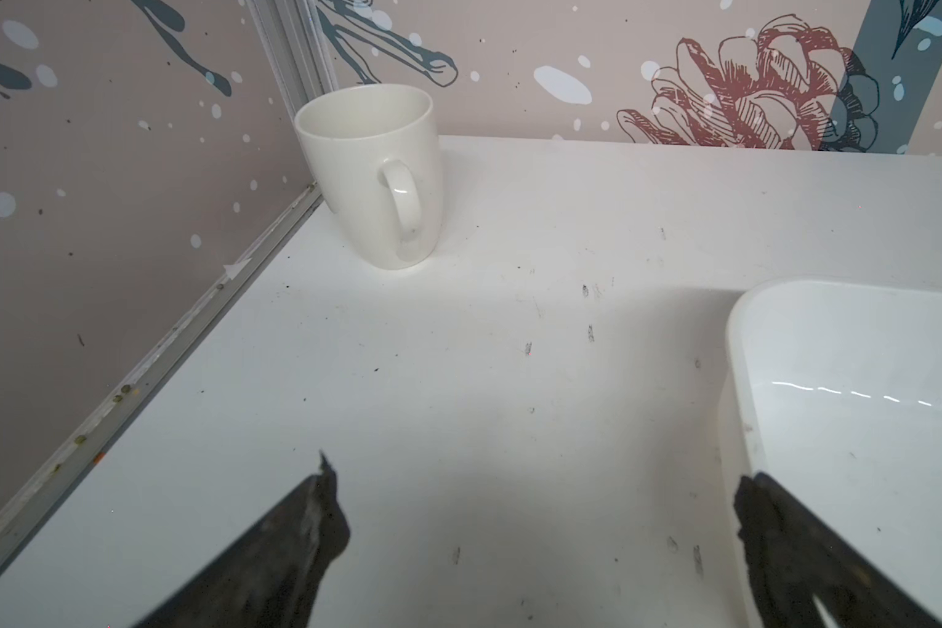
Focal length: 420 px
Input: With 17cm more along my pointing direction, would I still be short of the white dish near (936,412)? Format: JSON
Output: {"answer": false}
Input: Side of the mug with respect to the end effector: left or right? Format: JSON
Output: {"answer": "left"}
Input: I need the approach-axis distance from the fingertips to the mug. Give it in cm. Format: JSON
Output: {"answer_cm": 17.4}
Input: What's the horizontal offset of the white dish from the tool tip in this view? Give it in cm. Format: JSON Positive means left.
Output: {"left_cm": -20.5}
